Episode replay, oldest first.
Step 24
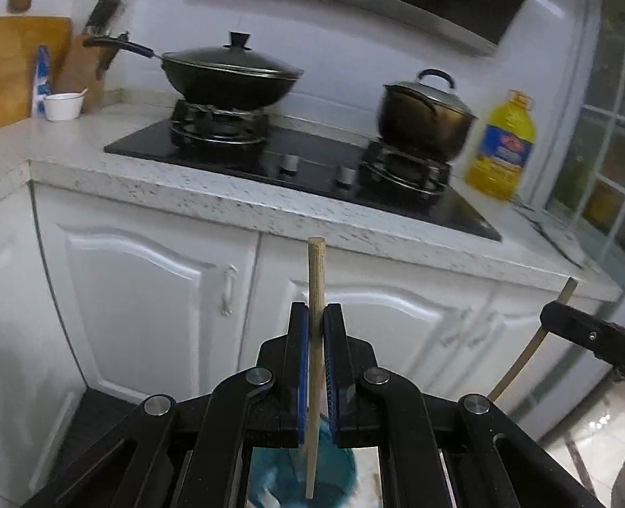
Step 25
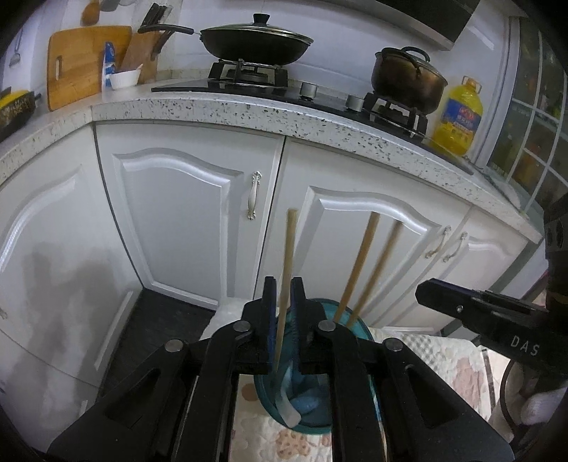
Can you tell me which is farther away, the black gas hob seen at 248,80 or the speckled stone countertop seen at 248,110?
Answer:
the black gas hob
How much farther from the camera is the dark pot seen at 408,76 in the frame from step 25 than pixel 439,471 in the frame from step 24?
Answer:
0.33 m
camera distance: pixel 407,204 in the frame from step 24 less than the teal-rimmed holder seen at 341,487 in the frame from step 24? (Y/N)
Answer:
N
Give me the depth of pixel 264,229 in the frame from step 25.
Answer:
~0.47 m
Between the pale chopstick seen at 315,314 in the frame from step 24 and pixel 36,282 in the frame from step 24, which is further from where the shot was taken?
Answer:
pixel 36,282 in the frame from step 24
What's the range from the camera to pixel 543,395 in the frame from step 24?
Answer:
~0.77 m
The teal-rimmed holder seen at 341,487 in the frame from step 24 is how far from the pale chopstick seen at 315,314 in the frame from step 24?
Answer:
~0.26 m
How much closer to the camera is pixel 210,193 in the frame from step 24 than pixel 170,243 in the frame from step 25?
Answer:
0.12 m
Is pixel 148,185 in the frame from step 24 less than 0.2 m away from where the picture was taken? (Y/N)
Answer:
N
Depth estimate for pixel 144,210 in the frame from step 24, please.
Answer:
~0.45 m
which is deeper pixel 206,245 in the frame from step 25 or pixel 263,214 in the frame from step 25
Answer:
pixel 206,245 in the frame from step 25
